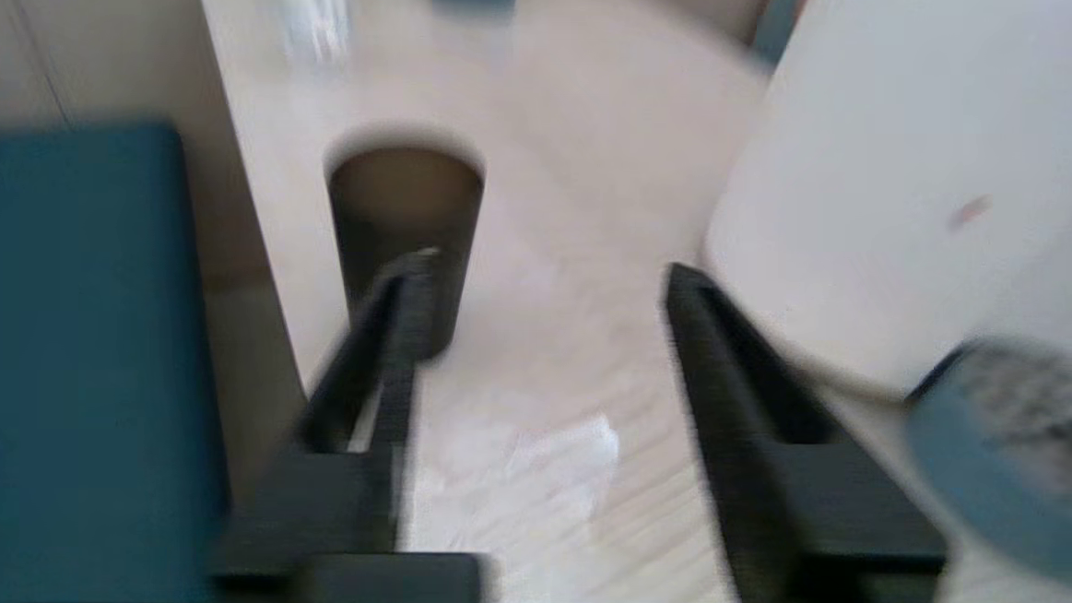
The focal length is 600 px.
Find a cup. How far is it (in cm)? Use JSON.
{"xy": [403, 179], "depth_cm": 33.0}
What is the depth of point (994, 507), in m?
0.301
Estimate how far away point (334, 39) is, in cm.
62.7
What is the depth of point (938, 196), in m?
0.285
